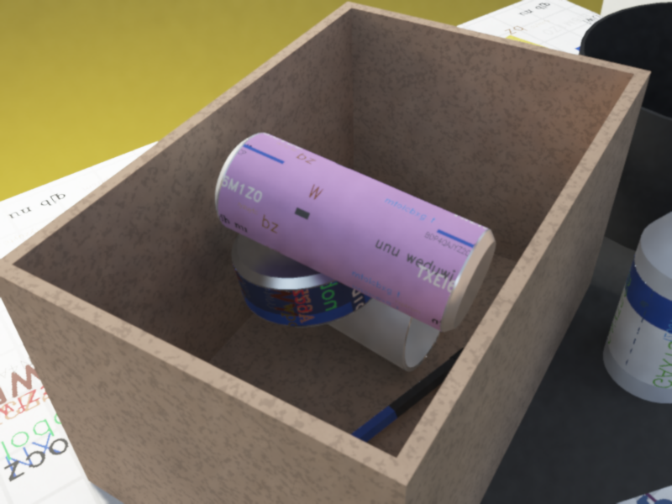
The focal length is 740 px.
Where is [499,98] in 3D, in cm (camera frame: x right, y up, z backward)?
(10.5, 9.8, -47.4)

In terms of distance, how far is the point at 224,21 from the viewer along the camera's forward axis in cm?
243.5

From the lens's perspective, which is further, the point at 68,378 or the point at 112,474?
the point at 112,474

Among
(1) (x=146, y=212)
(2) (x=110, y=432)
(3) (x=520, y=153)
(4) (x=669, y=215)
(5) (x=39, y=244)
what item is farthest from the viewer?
(3) (x=520, y=153)

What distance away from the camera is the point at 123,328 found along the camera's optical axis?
28.7 cm

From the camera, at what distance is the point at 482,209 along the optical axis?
1.761 feet

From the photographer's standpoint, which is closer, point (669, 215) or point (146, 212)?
point (146, 212)

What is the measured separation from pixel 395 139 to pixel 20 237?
1.010ft

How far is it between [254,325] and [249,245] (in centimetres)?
11.0

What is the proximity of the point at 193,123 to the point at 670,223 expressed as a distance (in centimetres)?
26.4

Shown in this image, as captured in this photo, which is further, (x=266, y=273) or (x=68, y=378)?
(x=266, y=273)

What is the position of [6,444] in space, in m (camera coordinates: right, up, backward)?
(-0.200, -0.117, -0.450)

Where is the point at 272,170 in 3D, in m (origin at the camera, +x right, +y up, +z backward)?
(-0.031, 0.039, -0.357)

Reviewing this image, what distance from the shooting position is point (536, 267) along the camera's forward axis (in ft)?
1.010

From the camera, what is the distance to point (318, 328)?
1.663ft

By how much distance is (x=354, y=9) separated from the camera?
1.615 ft

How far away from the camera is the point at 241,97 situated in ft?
1.375

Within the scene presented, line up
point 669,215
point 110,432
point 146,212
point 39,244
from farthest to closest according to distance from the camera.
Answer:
point 669,215
point 146,212
point 110,432
point 39,244

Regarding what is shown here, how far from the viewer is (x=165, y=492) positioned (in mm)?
367

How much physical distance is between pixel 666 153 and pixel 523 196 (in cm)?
9.7

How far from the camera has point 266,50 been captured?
2.276 meters

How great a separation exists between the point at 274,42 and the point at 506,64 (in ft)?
6.423

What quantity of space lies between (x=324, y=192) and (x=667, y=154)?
0.274 meters
